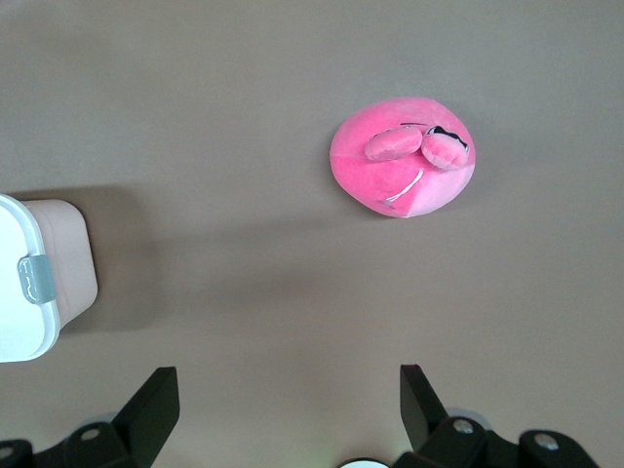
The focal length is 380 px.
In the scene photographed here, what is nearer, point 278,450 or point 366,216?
point 366,216

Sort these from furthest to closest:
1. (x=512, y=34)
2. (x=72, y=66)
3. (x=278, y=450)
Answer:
1. (x=278, y=450)
2. (x=72, y=66)
3. (x=512, y=34)

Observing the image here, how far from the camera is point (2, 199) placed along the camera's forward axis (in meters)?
0.491

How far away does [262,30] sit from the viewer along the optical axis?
55.6 centimetres

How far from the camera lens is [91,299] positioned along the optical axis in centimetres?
63.1

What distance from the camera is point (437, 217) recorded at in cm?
59.3

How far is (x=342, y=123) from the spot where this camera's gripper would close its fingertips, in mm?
427

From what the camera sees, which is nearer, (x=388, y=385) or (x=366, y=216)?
(x=366, y=216)

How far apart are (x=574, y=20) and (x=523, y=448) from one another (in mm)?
635

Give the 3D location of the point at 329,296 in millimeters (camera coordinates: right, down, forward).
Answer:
(25, 103, 633)

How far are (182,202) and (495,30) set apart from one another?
538 mm

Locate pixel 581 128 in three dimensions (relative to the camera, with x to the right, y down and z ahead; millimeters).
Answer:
(393, -158, 550)

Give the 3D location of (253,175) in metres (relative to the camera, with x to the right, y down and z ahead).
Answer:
(-0.097, -0.096, 0.601)

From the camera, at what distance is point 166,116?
1.943 feet

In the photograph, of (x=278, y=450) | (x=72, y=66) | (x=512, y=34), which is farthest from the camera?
(x=278, y=450)

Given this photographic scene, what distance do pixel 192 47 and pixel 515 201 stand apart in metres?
0.546

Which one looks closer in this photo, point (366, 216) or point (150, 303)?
point (366, 216)

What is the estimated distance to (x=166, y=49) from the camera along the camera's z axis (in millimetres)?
571

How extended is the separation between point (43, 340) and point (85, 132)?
1.070 ft

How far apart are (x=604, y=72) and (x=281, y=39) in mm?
467

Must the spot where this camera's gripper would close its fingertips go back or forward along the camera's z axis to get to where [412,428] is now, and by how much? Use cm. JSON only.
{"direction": "back", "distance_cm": 3.6}

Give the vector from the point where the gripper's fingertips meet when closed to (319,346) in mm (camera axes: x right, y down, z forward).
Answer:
(19, 132, 489)

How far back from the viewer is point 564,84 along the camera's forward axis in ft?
1.770

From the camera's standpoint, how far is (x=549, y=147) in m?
0.558

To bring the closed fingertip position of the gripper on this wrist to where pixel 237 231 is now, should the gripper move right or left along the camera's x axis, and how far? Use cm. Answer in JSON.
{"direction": "left", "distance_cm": 11.6}

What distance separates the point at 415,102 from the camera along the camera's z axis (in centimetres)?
48.3

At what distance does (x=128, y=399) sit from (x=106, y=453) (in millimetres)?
722
